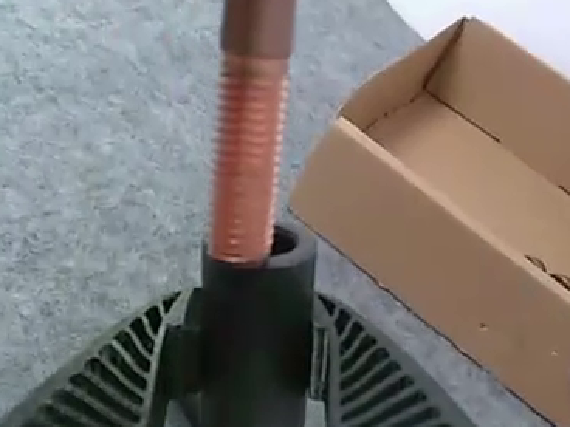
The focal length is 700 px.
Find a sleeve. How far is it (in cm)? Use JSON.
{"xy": [250, 347], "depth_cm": 11.9}
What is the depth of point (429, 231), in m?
0.337
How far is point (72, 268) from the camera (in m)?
0.306
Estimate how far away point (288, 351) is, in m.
0.122
